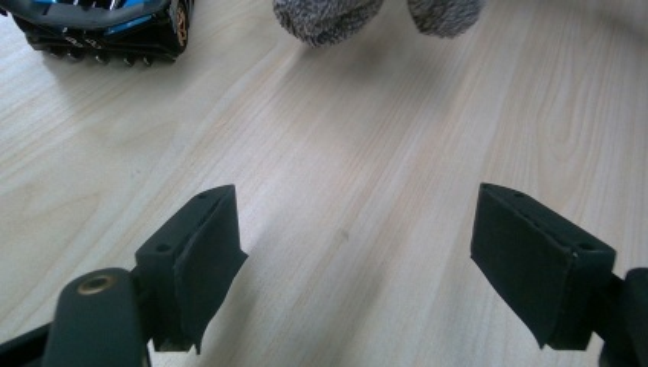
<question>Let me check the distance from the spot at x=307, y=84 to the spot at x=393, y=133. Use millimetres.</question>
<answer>approximately 50 millimeters</answer>
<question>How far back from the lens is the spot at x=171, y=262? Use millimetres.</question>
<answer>approximately 60 millimeters</answer>
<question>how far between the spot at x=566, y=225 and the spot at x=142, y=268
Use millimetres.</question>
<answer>approximately 87 millimeters</answer>
